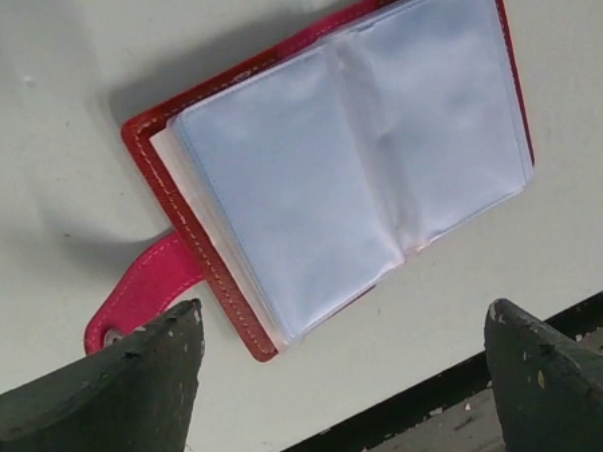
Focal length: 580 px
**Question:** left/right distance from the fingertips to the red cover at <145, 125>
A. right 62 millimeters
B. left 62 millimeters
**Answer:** B

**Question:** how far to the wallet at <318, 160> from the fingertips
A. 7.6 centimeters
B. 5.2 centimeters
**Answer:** A

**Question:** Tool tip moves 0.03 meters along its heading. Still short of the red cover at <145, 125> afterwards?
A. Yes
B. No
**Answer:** A

